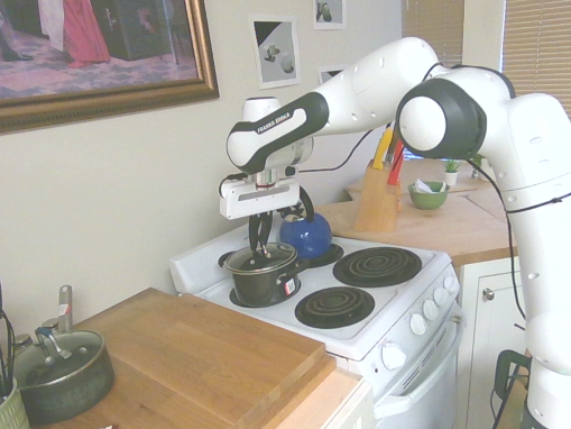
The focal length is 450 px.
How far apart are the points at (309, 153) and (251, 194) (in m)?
0.174
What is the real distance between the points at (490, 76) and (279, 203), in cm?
57.0
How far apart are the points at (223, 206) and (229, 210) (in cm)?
1.5
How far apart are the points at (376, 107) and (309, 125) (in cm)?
11.5
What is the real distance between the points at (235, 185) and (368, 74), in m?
0.412
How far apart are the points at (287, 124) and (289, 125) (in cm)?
0.5
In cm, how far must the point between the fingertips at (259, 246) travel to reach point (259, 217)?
8.2
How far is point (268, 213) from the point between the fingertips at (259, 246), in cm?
8.7
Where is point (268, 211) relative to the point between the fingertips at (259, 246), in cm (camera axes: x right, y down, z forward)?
2.7, -8.1, -3.6
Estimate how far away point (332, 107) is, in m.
0.717
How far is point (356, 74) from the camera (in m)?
0.690
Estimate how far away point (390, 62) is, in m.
0.645
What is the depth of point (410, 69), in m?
0.634
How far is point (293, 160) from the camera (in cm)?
89.6
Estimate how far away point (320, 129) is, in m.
0.740
